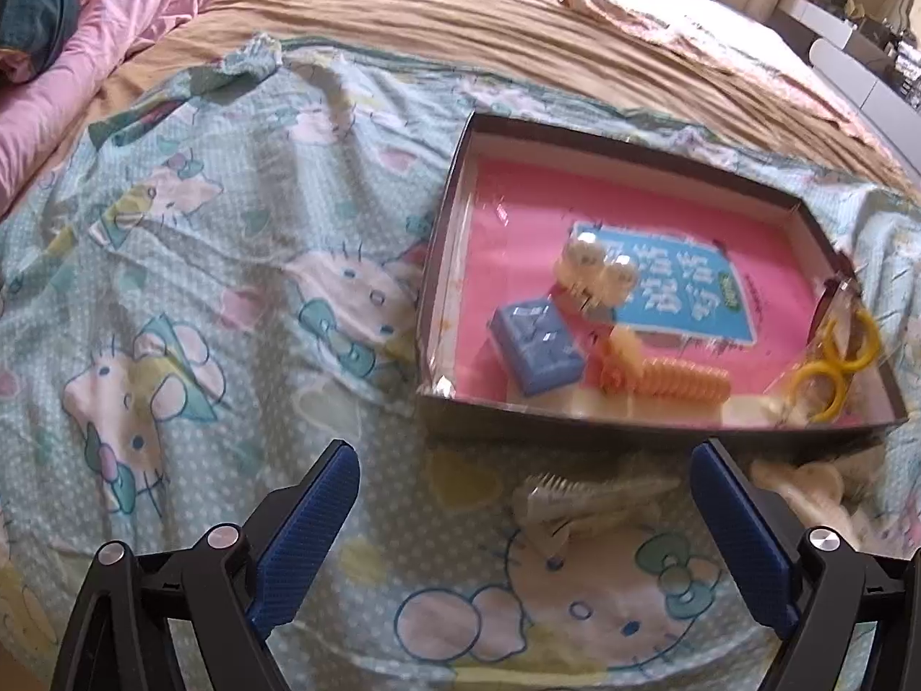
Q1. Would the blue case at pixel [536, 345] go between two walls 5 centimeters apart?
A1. yes

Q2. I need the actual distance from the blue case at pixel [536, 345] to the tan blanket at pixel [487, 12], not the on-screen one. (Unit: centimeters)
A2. Best guess: 62.1 centimeters.

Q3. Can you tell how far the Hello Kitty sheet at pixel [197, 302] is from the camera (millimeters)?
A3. That's 199 millimeters.

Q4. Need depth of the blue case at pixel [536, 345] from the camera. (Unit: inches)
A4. It's 7.7 inches away.

